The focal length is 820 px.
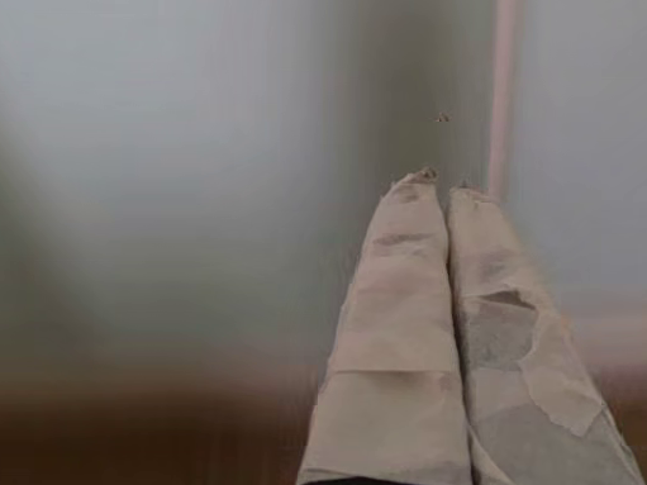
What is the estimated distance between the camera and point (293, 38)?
54.9 cm

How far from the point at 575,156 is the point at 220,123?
274 mm

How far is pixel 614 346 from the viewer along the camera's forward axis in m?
0.81

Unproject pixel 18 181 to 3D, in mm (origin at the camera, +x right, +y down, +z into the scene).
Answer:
(-234, -47, 646)

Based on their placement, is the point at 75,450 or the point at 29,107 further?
the point at 75,450

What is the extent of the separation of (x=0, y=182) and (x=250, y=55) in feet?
0.76

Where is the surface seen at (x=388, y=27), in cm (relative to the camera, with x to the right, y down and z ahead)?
(4.5, -14.3, 54.4)

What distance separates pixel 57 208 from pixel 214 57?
0.20 metres

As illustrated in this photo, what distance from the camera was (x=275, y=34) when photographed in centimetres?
54.7

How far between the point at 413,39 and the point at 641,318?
394mm

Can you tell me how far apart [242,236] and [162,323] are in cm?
14.8

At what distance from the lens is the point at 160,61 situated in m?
0.56

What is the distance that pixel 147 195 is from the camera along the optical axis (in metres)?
0.66

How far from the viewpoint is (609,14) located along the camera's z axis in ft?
1.78

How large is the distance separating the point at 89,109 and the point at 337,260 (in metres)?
0.24

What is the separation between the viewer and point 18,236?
2.262ft

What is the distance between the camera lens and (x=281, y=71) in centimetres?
56.9

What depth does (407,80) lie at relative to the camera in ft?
1.89

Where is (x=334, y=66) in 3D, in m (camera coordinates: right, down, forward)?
(0.010, -0.121, 0.566)
